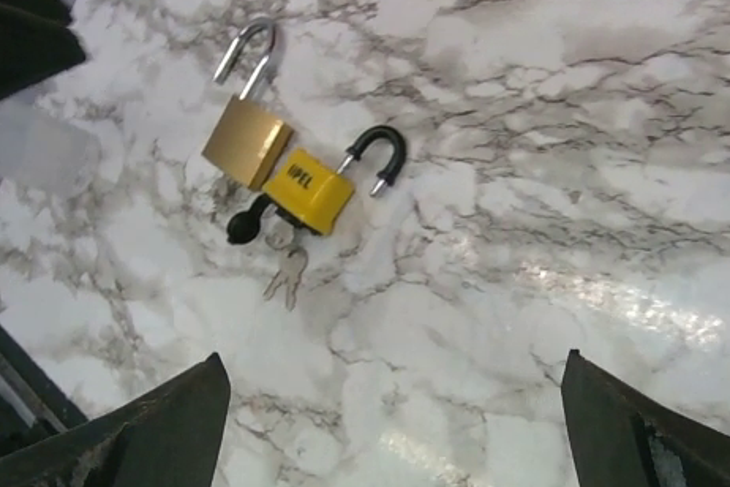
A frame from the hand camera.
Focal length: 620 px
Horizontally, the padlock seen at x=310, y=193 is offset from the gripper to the left.
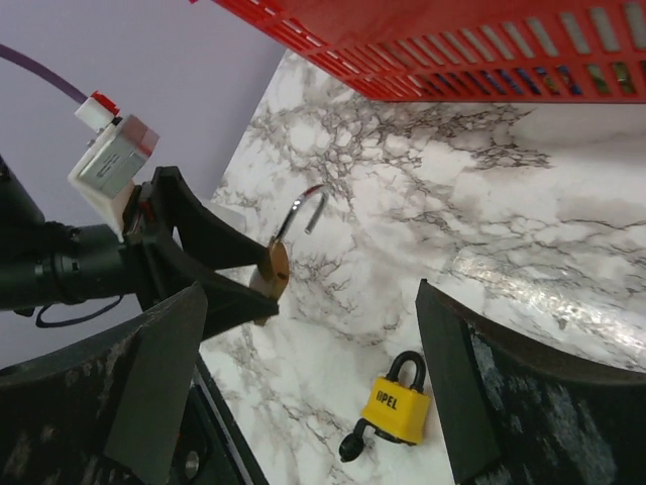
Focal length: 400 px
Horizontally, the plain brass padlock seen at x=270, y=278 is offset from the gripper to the left.
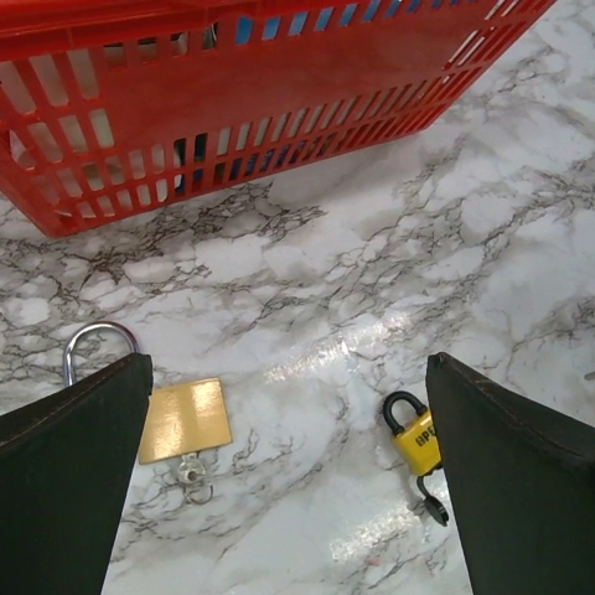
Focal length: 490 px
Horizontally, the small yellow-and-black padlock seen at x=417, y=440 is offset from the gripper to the right.
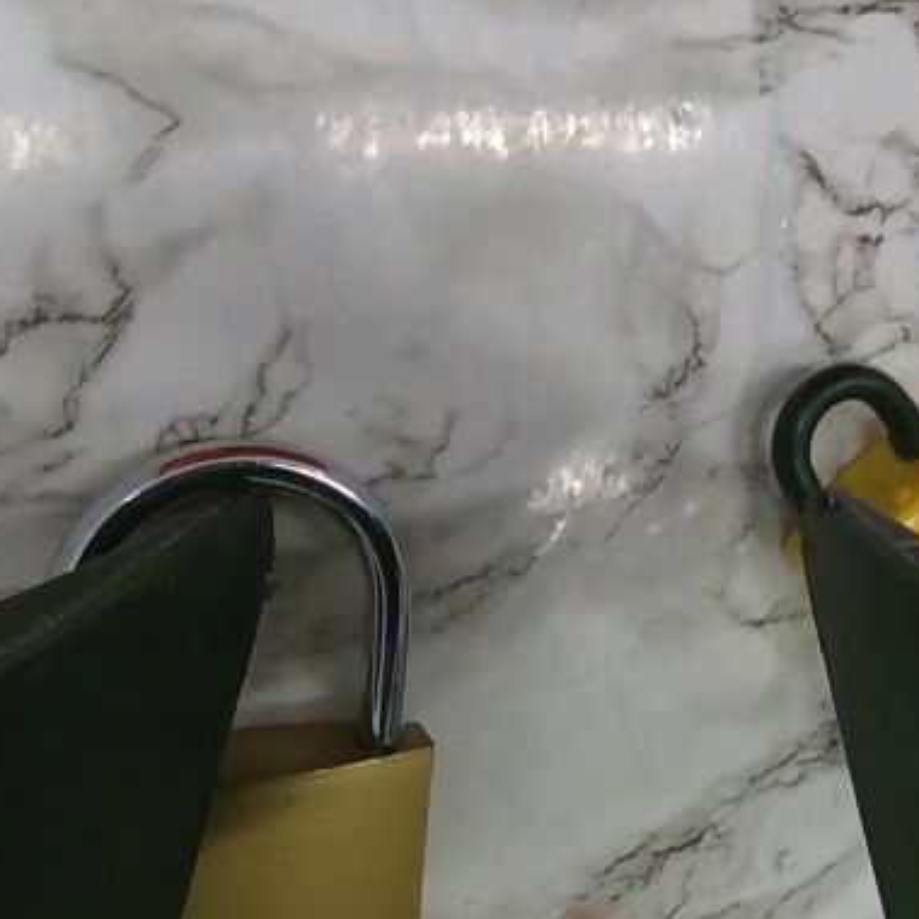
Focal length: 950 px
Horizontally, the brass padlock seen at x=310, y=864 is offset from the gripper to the left.
